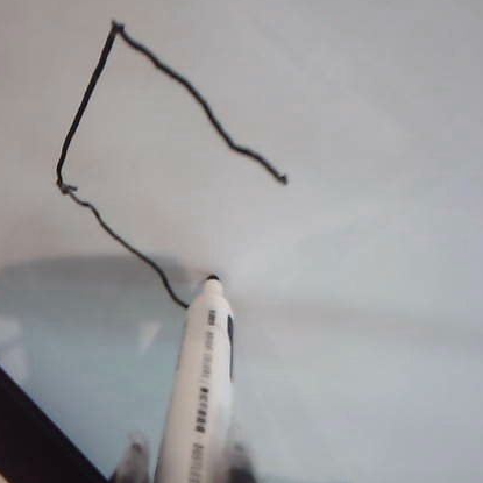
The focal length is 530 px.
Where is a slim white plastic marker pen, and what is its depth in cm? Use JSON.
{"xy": [190, 468], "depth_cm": 9.2}
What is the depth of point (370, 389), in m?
0.17
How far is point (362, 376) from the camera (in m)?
0.17
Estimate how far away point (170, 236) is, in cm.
18.6
